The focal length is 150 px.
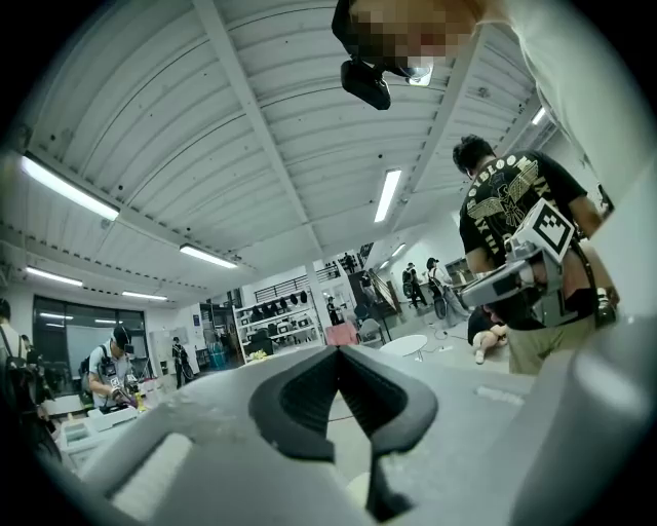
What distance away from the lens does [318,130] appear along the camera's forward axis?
1.278 metres

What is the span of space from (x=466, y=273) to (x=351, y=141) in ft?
11.651

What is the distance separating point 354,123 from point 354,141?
222mm

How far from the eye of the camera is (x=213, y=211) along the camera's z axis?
1.746m

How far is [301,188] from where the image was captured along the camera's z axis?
1982 millimetres

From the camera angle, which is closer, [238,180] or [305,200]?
[238,180]

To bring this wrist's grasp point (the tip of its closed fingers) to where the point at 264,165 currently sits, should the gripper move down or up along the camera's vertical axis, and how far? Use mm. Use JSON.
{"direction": "up", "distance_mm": 1177}

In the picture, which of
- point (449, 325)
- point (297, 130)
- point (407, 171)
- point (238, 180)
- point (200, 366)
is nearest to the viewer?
point (297, 130)

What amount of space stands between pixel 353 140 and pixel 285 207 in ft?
4.380

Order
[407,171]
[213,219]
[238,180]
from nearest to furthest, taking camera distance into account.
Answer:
[238,180] < [213,219] < [407,171]

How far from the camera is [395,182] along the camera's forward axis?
1792mm

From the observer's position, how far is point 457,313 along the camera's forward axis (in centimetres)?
261.9

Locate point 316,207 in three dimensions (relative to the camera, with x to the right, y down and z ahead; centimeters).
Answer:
(-26.5, -98.8, 247.9)

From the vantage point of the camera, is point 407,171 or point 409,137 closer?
point 409,137

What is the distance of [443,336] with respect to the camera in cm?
232.8

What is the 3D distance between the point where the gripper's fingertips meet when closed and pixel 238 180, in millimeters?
2072

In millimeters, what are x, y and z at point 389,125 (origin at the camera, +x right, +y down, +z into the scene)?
(651, -1607, 1354)

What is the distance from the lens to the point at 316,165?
5.602 feet

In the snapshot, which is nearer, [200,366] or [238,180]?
[238,180]

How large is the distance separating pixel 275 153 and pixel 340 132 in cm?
73.1

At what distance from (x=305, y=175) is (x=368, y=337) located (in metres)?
2.867

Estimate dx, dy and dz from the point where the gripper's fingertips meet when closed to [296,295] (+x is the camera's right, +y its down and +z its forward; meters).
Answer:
(-0.804, 0.585, 3.197)

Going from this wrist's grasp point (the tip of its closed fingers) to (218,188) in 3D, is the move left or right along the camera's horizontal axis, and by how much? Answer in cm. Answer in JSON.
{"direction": "left", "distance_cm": 136.3}

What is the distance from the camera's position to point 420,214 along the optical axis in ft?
12.022

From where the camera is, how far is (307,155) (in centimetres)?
152.9

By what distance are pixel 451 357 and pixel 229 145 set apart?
11.690 ft

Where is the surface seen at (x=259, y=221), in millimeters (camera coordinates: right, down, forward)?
(-1193, -731, 2334)
